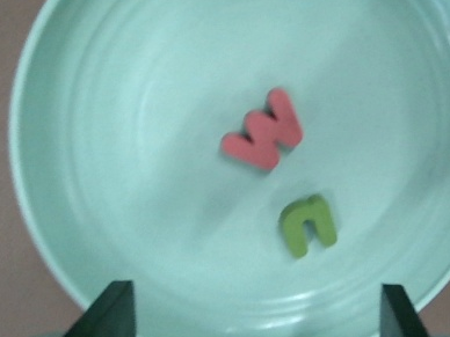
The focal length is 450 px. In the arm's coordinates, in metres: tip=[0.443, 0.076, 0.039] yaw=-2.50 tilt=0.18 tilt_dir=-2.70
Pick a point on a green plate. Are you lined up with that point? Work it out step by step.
Green plate: pixel (56, 27)
Spot straight below the gripper: (250, 253)
Error right in the image ≈ -0.068 m
Error up in the image ≈ 0.098 m
Image right, in the arm's axes = (cos(yaw), sin(yaw)) = (cos(-2.50), sin(-2.50)) = (-0.801, -0.598)
Image up, in the arm's axes = (-sin(yaw), cos(yaw)) = (0.598, -0.801)
Move = error right * image right + error up * image up = -0.068 * (-0.801, -0.598) + 0.098 * (0.598, -0.801) = (0.113, -0.038) m
Goal = tip + move = (0.443, 0.076) + (0.113, -0.038) = (0.556, 0.038) m
Distance to move = sqrt(0.113^2 + (-0.038)^2) = 0.119 m
Lined up (within 0.02 m)? 0.119 >= 0.02, so no
